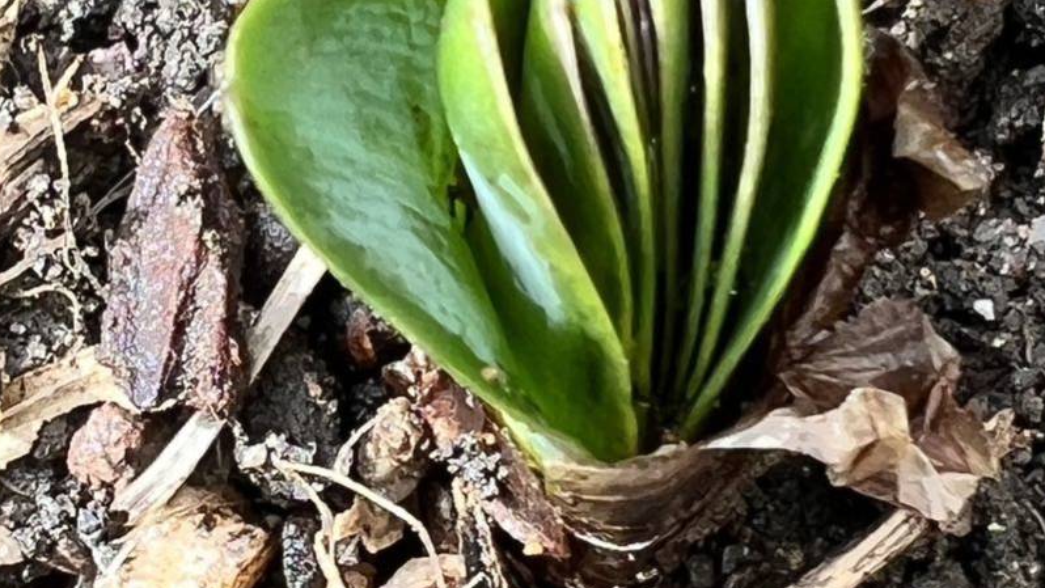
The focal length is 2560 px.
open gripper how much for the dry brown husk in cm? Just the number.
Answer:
2.0
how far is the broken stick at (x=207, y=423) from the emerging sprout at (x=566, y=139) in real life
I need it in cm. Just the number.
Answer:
5.2
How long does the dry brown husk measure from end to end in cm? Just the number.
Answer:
4.5
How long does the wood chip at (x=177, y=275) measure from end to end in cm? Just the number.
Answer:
2.5
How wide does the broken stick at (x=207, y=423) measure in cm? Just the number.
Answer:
0.3
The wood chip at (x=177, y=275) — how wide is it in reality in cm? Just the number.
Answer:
1.1
